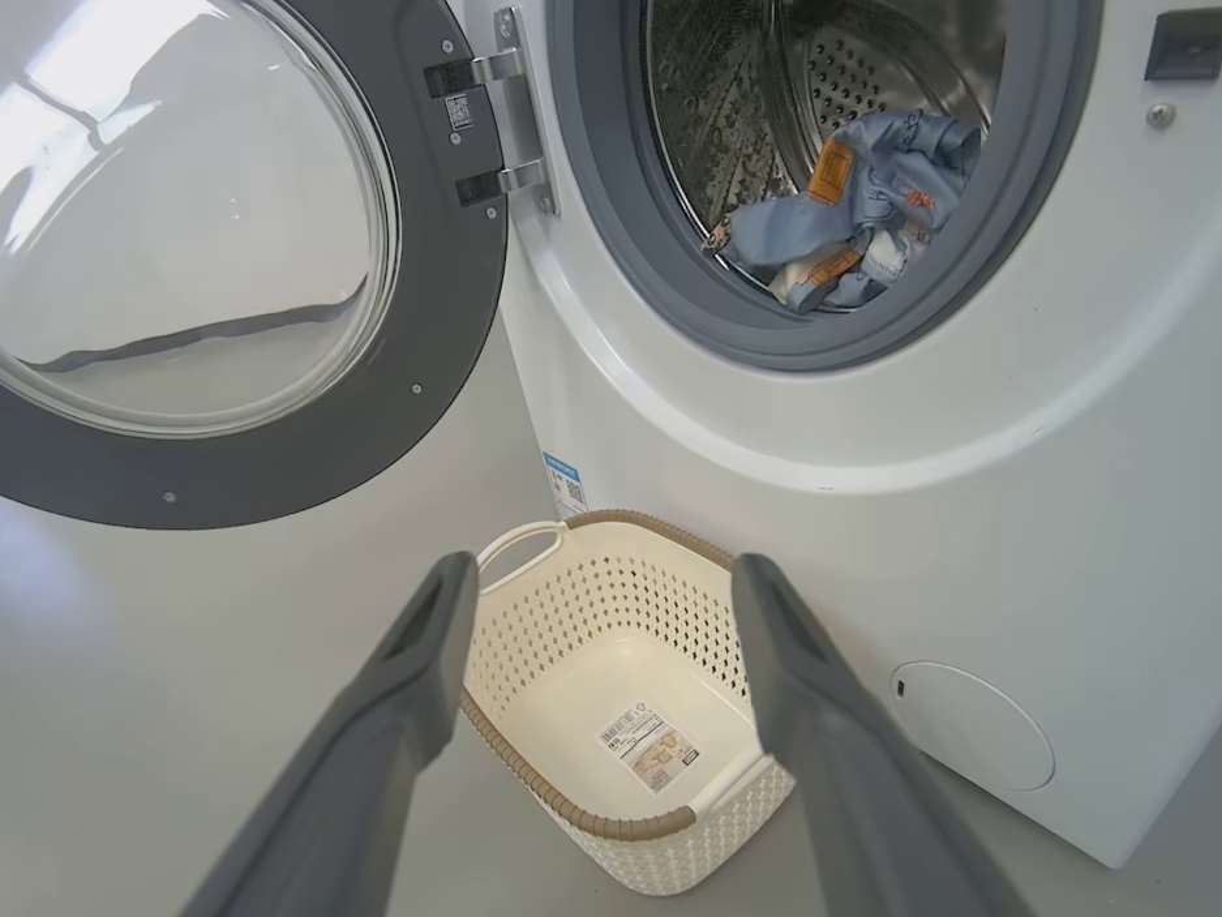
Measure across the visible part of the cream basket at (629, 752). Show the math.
Physical size ≈ 29.7 cm
Endpoints: (564, 524), (670, 894)
Size in pixels = √((670 − 564)² + (894 − 524)²) = 385 px
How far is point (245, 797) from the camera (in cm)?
55.1
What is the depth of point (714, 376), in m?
0.451
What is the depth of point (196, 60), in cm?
35.3
